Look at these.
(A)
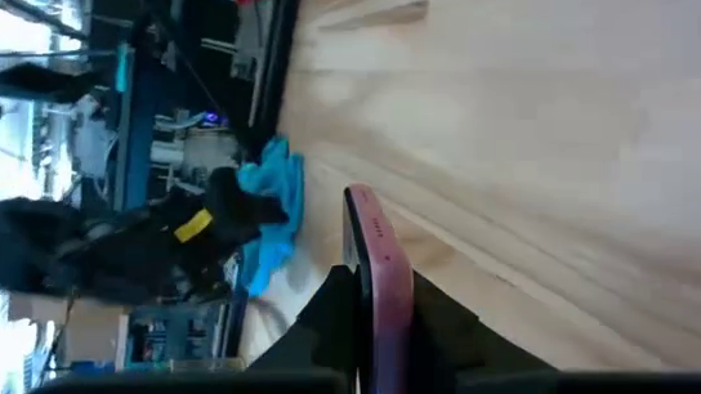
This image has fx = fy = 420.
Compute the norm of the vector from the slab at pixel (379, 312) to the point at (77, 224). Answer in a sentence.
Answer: The direct distance between the slab at pixel (379, 312) and the point at (77, 224) works out to 0.361 meters.
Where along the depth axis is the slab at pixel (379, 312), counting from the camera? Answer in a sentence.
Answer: From the viewpoint of this photo, the slab at pixel (379, 312) is 0.075 meters away.
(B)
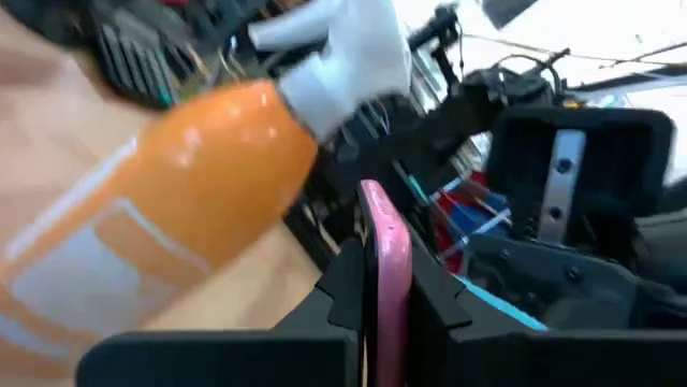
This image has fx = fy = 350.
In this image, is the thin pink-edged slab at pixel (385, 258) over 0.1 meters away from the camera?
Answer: no
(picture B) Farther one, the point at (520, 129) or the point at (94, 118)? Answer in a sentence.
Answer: Of the pair the point at (520, 129) and the point at (94, 118), the one farther out is the point at (94, 118).
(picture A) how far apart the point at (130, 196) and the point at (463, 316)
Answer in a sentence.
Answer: Between the point at (130, 196) and the point at (463, 316), the distance is 1.015 meters.
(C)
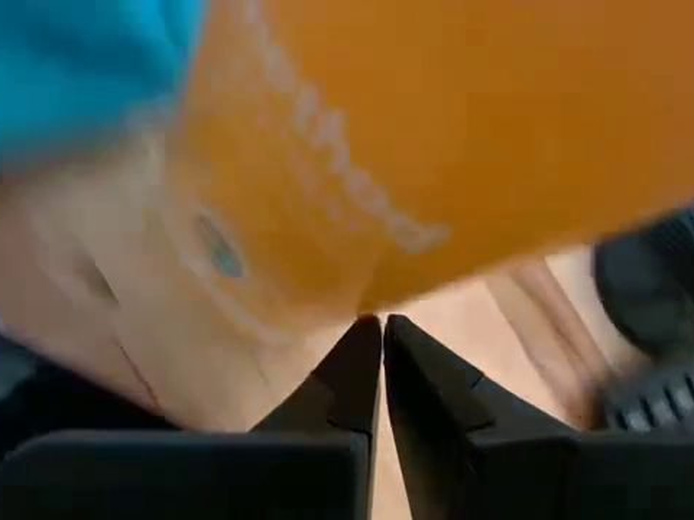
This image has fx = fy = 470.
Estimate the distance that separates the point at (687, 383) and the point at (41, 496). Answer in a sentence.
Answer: The distance separating the point at (687, 383) and the point at (41, 496) is roughly 0.296 meters.
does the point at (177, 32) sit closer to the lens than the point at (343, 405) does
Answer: no
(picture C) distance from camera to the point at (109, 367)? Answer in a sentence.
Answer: The distance between the camera and the point at (109, 367) comes out to 0.145 meters.
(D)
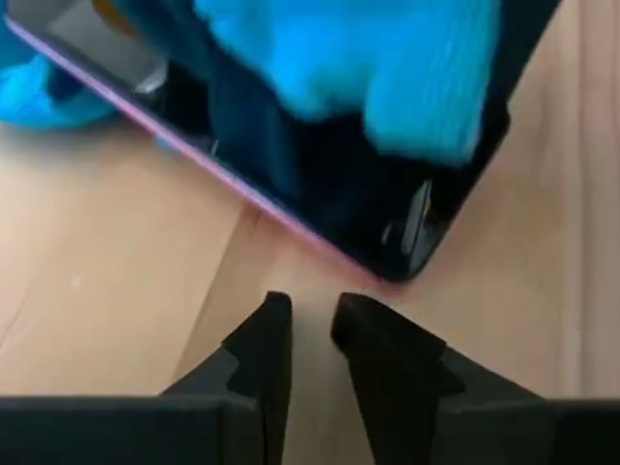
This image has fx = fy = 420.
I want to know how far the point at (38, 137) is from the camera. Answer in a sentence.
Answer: The distance from the camera to the point at (38, 137) is 0.146 meters.
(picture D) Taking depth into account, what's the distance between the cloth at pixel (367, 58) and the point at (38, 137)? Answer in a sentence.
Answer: The cloth at pixel (367, 58) and the point at (38, 137) are 0.133 meters apart.
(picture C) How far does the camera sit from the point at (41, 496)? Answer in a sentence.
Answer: From the look of it, the point at (41, 496) is 0.034 meters from the camera.
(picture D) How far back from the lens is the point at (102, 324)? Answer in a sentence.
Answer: In camera coordinates, the point at (102, 324) has a depth of 0.117 meters.
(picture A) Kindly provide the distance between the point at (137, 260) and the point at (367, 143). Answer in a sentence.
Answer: The point at (137, 260) and the point at (367, 143) sit about 0.226 meters from each other.
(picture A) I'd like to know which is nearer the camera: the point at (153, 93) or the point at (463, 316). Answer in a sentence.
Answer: Between the point at (153, 93) and the point at (463, 316), the one that comes first in depth is the point at (463, 316).
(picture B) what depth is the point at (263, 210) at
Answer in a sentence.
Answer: Along the camera's viewing axis, the point at (263, 210) is 0.165 meters out.
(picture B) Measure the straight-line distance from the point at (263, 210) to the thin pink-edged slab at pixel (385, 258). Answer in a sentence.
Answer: Going straight from the point at (263, 210) to the thin pink-edged slab at pixel (385, 258) covers 0.101 meters.
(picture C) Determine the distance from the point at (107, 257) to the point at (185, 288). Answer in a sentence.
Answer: The vector from the point at (107, 257) to the point at (185, 288) has a length of 0.026 meters.
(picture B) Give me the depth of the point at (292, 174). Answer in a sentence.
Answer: The point at (292, 174) appears at a camera distance of 0.169 meters.
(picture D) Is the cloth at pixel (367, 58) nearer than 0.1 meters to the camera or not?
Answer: yes
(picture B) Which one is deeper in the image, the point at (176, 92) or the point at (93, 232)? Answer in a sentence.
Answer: Out of the point at (93, 232) and the point at (176, 92), the one further from the camera is the point at (176, 92).
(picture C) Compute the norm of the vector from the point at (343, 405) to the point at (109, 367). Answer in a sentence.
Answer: The point at (343, 405) and the point at (109, 367) sit about 0.109 meters from each other.
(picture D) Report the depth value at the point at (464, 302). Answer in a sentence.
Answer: The camera is separated from the point at (464, 302) by 0.127 meters.
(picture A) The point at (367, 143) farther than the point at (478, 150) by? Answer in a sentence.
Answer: The extra depth of the point at (367, 143) over the point at (478, 150) is 0.123 meters.
